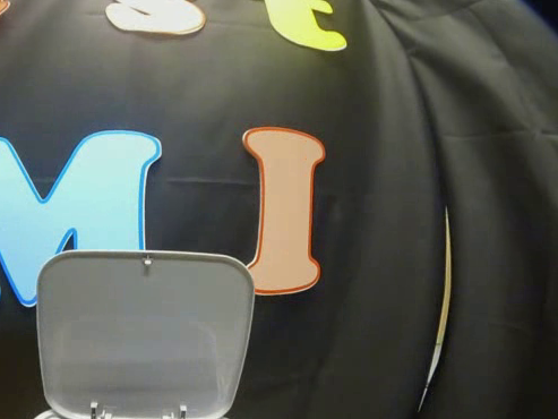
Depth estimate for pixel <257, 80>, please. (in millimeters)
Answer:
630 mm.
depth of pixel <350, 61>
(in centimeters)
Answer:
74.4 cm.
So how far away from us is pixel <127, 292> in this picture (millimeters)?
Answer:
265 mm.
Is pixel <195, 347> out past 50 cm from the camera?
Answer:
No.
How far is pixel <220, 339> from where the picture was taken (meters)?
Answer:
0.296 m.
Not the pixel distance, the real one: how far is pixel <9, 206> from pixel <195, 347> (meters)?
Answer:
0.357 m.
